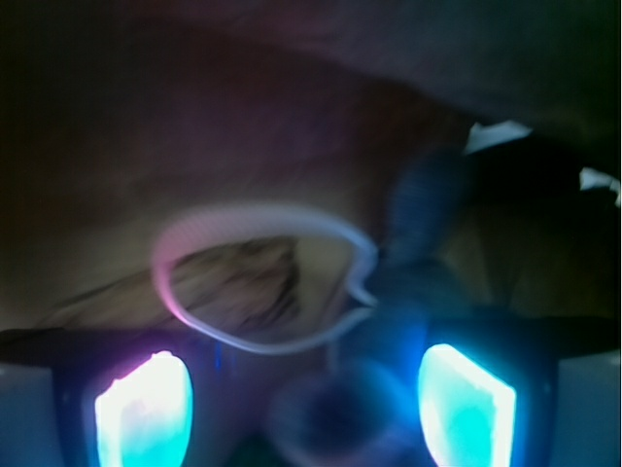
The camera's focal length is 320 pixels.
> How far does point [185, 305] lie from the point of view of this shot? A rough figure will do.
3 in
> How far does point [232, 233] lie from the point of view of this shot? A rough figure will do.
4 in
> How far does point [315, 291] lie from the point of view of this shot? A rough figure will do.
4 in
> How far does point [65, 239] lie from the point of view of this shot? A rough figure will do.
3 in
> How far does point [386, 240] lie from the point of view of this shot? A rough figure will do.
4 in
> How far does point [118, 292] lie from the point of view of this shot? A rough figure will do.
3 in
